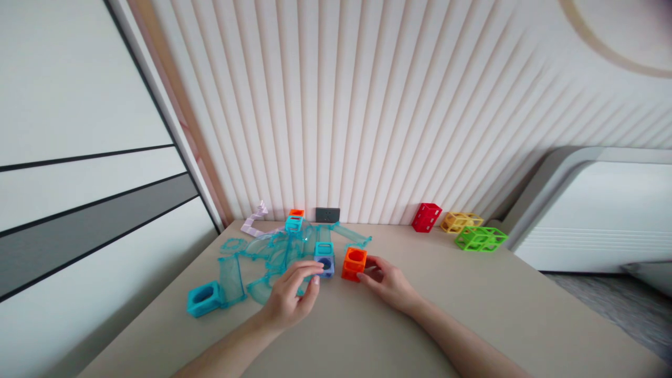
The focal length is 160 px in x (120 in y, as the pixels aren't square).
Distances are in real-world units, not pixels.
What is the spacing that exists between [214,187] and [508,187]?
979 mm

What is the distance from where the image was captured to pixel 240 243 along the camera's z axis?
1.559 ft

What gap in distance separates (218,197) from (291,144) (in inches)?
15.20

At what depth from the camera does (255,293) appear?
0.356 m

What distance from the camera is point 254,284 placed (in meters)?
0.369

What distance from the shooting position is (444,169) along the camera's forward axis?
0.495 metres

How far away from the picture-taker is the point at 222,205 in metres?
0.614

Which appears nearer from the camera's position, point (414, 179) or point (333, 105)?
point (333, 105)

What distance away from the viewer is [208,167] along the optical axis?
20.00 inches

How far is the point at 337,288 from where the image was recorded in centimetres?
38.3

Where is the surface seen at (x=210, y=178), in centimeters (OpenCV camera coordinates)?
(-39.3, -2.5, 53.2)

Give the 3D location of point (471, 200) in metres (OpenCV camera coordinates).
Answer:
(0.488, 0.075, 0.567)

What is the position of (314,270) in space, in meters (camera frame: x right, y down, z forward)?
(-0.029, 0.197, 0.281)

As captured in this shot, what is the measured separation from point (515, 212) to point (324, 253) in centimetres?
64.4

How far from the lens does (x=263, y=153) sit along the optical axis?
47.5 cm

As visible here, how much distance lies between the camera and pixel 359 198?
565 mm

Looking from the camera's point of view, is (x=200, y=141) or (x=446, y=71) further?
(x=200, y=141)

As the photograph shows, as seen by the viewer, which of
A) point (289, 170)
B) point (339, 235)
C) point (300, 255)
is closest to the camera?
point (300, 255)

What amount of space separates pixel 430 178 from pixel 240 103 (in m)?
0.590

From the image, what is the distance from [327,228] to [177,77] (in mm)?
660

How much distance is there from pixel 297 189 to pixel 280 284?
34.1 cm

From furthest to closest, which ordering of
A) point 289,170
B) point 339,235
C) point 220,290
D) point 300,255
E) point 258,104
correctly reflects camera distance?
1. point 339,235
2. point 289,170
3. point 300,255
4. point 258,104
5. point 220,290
